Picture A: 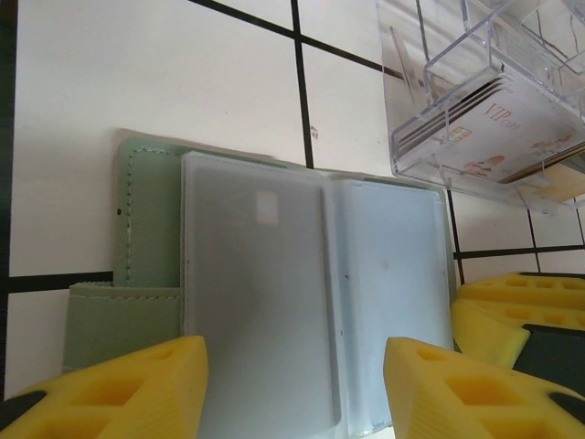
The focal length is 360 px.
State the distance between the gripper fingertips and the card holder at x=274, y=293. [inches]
1.1 inches in a straight line.
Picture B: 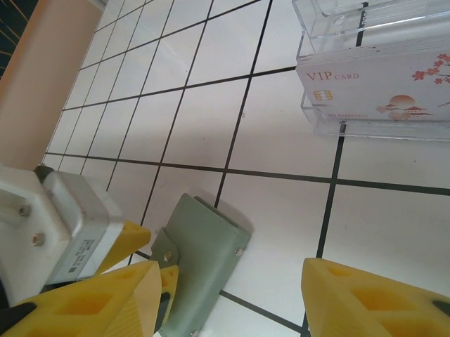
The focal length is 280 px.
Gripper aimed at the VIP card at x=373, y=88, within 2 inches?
no
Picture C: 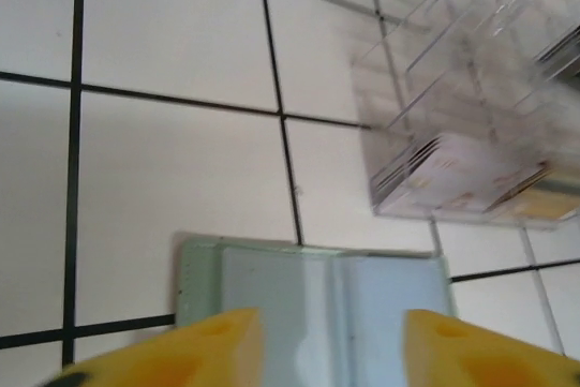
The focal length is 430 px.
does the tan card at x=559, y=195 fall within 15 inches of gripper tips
yes
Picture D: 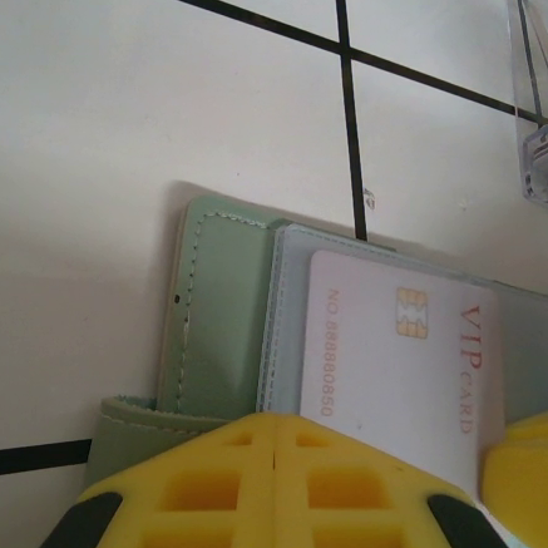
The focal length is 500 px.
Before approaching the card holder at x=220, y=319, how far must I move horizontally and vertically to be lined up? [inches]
Move 0.4 inches to the left and 0.7 inches up.
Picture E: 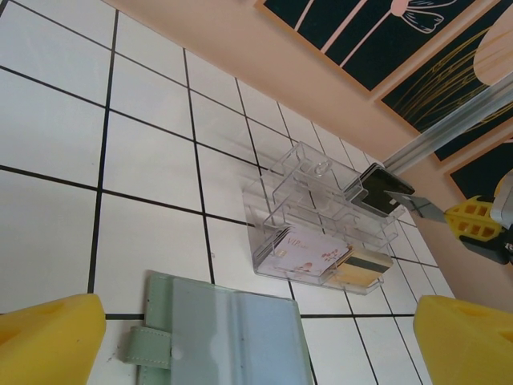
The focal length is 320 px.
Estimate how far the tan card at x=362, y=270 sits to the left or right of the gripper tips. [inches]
About 5.1 inches to the right, I think.
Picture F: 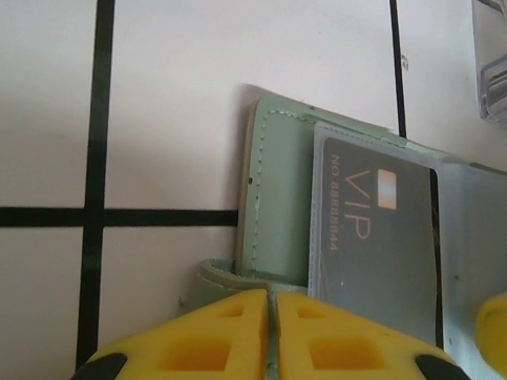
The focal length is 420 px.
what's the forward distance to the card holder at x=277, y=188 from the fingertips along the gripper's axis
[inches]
0.8 inches from the fingertips.
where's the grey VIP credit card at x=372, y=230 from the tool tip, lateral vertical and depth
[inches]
The grey VIP credit card at x=372, y=230 is 1.1 inches to the right, 0.1 inches up and 1.0 inches forward.
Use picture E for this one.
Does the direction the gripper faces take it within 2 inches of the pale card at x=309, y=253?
no
